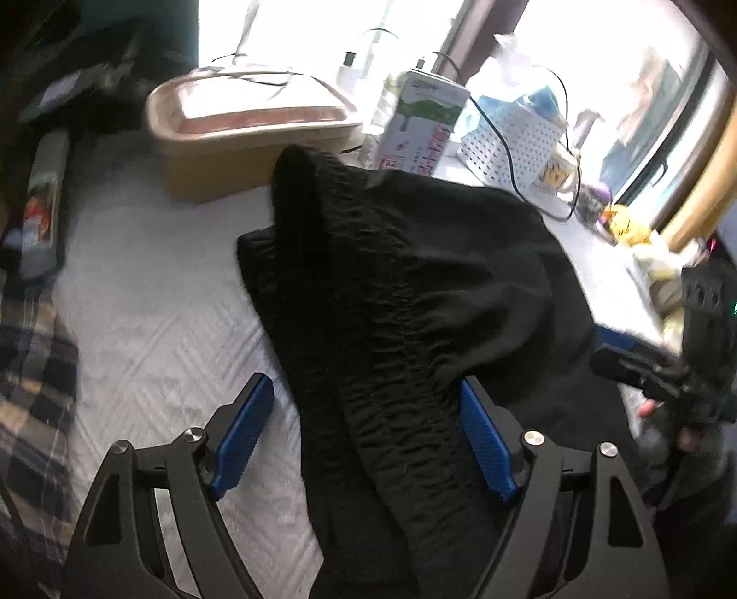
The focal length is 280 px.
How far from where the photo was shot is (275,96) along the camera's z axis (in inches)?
6.25

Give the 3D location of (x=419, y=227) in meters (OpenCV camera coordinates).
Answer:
(0.035, -0.049, 0.175)

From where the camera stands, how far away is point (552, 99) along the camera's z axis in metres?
0.196

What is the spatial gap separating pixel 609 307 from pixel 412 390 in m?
0.305

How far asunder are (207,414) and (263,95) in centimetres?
20.6

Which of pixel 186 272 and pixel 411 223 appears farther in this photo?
pixel 411 223

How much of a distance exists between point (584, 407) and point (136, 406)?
25.9 centimetres

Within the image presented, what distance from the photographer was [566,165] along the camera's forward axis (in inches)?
11.62

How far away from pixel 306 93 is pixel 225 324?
18.4 centimetres

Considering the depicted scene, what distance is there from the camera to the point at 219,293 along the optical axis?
5.40 inches

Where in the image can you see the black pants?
(414, 294)

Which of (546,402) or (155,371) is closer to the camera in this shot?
(155,371)

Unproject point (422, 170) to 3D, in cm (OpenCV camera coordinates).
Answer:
(5.3, -12.5, 23.9)

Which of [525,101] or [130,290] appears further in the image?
[525,101]

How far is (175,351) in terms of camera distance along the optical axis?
0.370ft

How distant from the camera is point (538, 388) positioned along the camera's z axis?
0.469 ft

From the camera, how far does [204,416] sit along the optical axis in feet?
0.336

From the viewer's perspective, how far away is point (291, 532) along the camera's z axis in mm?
89
